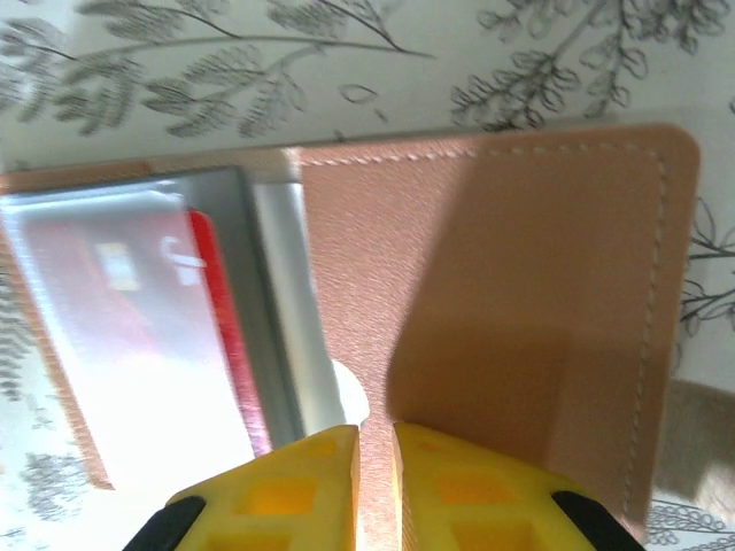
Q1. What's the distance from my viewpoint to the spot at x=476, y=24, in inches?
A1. The camera is 2.8 inches from the spot at x=476, y=24.

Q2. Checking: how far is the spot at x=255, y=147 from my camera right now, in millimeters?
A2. Around 93 millimeters.

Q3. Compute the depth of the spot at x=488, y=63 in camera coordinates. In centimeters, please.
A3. Maybe 7.4 centimeters.

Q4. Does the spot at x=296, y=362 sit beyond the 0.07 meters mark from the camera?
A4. Yep

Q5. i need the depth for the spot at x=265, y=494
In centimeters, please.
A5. That's 7.0 centimeters.

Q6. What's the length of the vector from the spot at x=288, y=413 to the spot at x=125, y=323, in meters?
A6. Around 0.047 meters.

